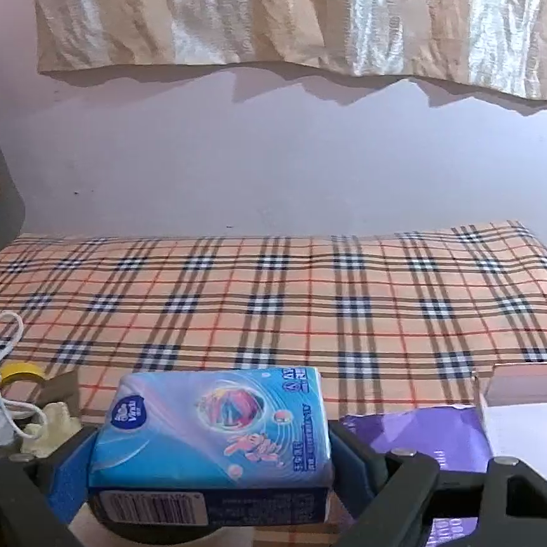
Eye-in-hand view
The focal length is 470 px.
In terms of distance to the camera, which is greater: the blue tissue pack at pixel column 222, row 448 or the purple tissue pack at pixel column 451, row 434?
The purple tissue pack.

I'd like to know the width of the blue tissue pack at pixel column 222, row 448. Measure in cm.
Roughly 6.3 cm.

Can you measure the purple tissue pack at pixel column 451, row 434 to the blue tissue pack at pixel column 222, row 448? Measure in cm.
Roughly 19.7 cm.

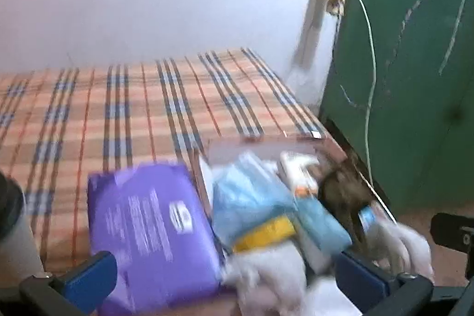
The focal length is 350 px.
I'd like to know the width of the purple pack. Measure in cm.
Roughly 9.3 cm.

